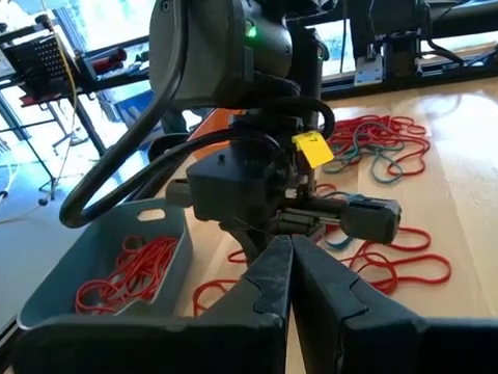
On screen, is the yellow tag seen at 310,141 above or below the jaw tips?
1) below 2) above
2
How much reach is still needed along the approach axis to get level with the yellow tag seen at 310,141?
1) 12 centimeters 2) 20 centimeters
1
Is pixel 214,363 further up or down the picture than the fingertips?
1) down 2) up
1
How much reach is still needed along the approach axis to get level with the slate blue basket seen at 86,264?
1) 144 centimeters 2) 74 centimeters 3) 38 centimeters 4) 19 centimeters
4
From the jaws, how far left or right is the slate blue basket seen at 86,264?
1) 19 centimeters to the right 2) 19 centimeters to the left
2
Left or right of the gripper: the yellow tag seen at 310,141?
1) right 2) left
1
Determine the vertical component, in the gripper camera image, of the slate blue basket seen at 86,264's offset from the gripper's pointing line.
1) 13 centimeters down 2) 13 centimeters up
1
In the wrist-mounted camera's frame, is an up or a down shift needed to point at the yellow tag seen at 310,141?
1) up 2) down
1
